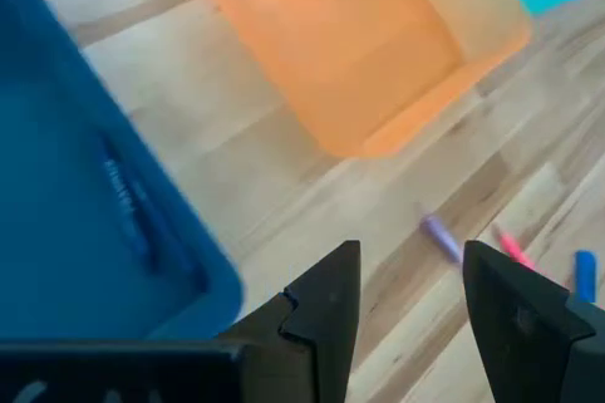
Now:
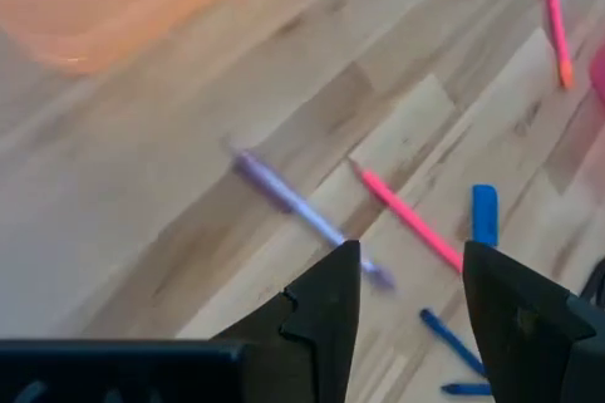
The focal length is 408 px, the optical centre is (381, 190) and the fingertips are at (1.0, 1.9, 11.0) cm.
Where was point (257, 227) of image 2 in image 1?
[432, 271]
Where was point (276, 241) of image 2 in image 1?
[443, 282]
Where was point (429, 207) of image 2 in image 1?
[545, 266]
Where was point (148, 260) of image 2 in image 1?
[367, 288]
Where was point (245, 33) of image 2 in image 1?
[431, 131]
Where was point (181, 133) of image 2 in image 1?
[391, 200]
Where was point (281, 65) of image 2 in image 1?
[452, 154]
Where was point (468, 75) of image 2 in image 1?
[575, 163]
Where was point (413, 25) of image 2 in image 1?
[537, 124]
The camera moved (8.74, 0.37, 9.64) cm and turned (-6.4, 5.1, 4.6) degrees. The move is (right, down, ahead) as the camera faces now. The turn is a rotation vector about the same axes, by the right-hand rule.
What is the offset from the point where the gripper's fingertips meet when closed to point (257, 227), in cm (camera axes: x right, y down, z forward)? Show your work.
Match in image 1: (432, 271)
Lens distortion: small
With the camera's turn undone = (432, 271) rotated by (6.4, -5.1, -4.6) degrees = (399, 221)
Shift in x = 399 - 257 = 142 px
Pixels from centre = 399 - 381 = 18 px
Depth = (focal length * move right - pixels from centre * move ahead) / shift = (408 * 8.74 - 18 * 9.64) / 142 = (3565.92 - 173.52) / 142 = 3392.4 / 142 = 23.9 cm
Right of the camera = (x - centre x) * depth / focal length = (257 - 381) * 23.9 / 408 = -7.3 cm
Down from the camera = (y - centre y) * depth / focal length = (227 - 190) * 23.9 / 408 = 2.2 cm
From the fingertips = (right, down, depth) - fingertips = (-7.3, 2.2, 23.9) - (1.0, 1.9, 11.0) = (-8.3, 0.3, 12.9) cm
Between the fingers? no
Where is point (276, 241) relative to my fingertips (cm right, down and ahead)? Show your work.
Match in image 1: (443, 282)
Lens distortion: small
With the camera's turn undone = (443, 282) rotated by (6.4, -5.1, -4.6) degrees = (411, 231)
Shift in x = 411 - 276 = 135 px
Pixels from centre = 411 - 381 = 30 px
Depth = (focal length * move right - pixels from centre * move ahead) / shift = (408 * 8.74 - 30 * 9.64) / 135 = (3565.92 - 289.2) / 135 = 3276.72 / 135 = 24.3 cm
Right of the camera = (x - centre x) * depth / focal length = (276 - 381) * 24.3 / 408 = -6.3 cm
Down from the camera = (y - centre y) * depth / focal length = (241 - 190) * 24.3 / 408 = 3.0 cm
From the fingertips = (right, down, depth) - fingertips = (-6.3, 3.0, 24.3) - (1.0, 1.9, 11.0) = (-7.3, 1.1, 13.3) cm
Between the fingers? no
